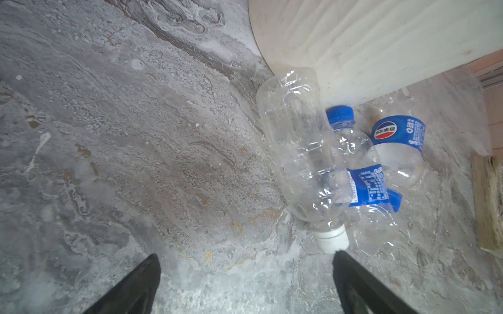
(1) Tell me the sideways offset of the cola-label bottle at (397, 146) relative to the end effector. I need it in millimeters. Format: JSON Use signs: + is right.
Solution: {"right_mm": 191}
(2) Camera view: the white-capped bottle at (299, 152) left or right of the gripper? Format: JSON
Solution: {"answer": "right"}
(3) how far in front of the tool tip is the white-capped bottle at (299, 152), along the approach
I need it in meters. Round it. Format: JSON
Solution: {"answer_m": 0.08}
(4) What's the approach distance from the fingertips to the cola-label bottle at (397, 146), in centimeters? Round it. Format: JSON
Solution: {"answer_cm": 14}
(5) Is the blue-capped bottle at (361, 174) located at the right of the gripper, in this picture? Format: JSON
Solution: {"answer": true}
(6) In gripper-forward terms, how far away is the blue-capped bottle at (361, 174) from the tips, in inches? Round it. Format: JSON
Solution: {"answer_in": 4}
